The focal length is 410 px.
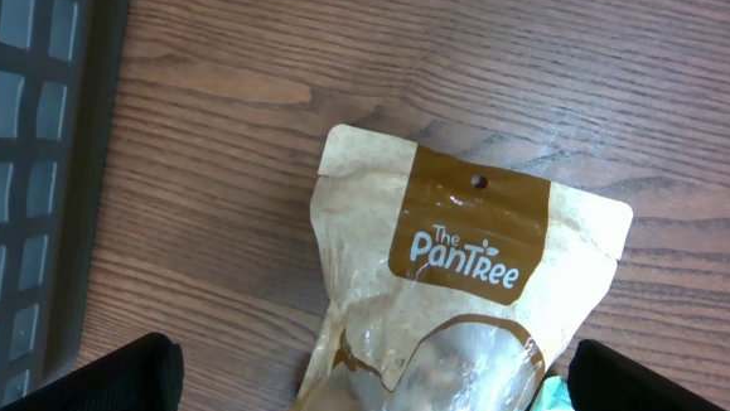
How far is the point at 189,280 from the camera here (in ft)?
0.792

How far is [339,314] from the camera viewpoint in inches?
7.58

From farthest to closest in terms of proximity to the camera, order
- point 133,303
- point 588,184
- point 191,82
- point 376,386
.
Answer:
point 133,303 → point 191,82 → point 588,184 → point 376,386

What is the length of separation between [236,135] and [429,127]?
0.345ft

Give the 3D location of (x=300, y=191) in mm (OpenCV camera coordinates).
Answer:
(-35, -8, 225)

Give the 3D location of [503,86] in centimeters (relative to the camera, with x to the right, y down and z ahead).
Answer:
(6.9, -5.9, 20.3)

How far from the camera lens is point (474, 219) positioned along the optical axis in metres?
0.185

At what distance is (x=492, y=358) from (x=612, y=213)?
9.3 centimetres

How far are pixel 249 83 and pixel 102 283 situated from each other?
6.00 inches

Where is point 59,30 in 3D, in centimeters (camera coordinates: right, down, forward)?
(-13.1, -7.5, 17.8)

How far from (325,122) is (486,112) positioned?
83mm

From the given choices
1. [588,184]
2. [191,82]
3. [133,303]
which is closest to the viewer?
[588,184]

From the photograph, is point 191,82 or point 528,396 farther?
point 191,82

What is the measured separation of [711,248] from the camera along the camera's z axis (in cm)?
19.5

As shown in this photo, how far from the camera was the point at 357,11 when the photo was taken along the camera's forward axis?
210 millimetres

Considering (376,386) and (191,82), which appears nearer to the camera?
(376,386)

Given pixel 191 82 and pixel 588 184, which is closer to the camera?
pixel 588 184

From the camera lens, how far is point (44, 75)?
0.175m

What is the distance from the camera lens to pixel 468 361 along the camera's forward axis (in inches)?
7.68

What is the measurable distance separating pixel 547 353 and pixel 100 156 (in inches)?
10.42

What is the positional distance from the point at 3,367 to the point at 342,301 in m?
0.163

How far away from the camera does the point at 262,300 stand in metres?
0.236

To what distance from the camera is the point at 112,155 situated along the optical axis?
0.788ft
